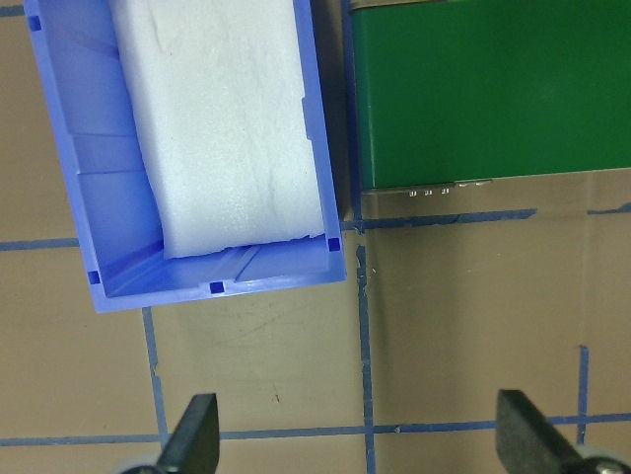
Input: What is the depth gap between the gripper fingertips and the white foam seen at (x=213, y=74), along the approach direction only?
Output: About 29.1 cm.
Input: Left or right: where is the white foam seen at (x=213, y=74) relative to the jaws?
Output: Left.
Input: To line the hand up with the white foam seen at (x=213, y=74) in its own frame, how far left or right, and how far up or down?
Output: Left by 11.3 cm / up by 18.0 cm.
